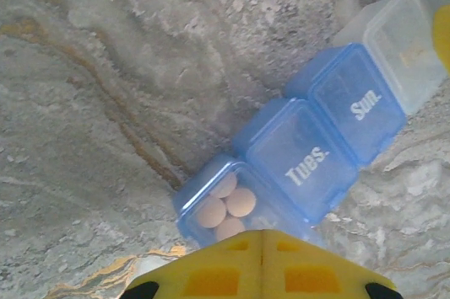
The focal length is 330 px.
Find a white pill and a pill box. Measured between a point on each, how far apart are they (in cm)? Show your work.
White pill: pixel (212, 213), depth ≈ 9.9 cm
Pill box: pixel (343, 84), depth ≈ 11.3 cm
Difference across the image ≈ 5.9 cm
Depth difference = 11.3 - 9.9 = 1.4 cm
Straight-line distance = √(difference across the image² + depth difference²) = √(5.9² + 1.4²) = 6.1 cm
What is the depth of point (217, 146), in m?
0.12
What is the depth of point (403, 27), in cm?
12.0
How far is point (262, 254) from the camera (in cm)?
7.4
